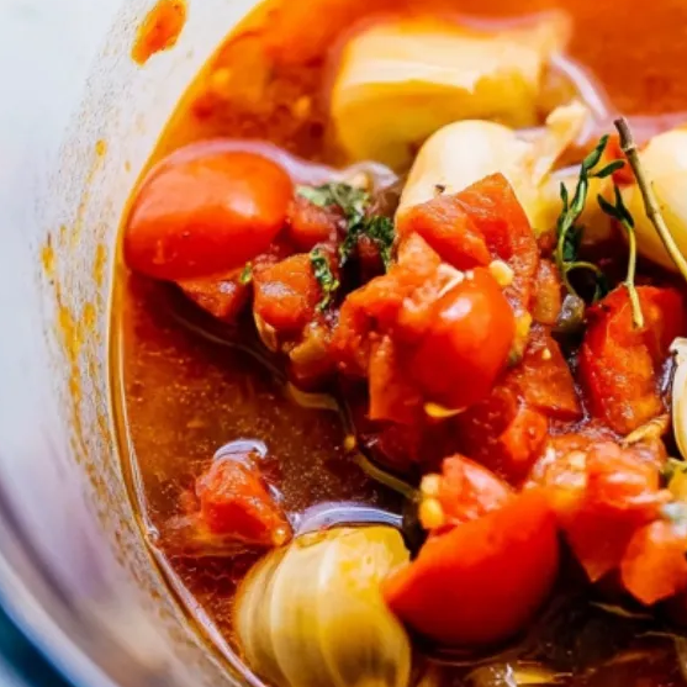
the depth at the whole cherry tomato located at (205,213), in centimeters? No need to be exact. I'd say 27 centimeters.
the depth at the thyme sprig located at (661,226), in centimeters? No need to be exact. I'd say 27 centimeters.
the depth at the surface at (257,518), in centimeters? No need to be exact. I'd say 26 centimeters.
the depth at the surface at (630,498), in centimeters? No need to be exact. I'd say 24 centimeters.
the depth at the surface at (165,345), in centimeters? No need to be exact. I'd say 28 centimeters.
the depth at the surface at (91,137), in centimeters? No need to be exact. I'd say 28 centimeters.
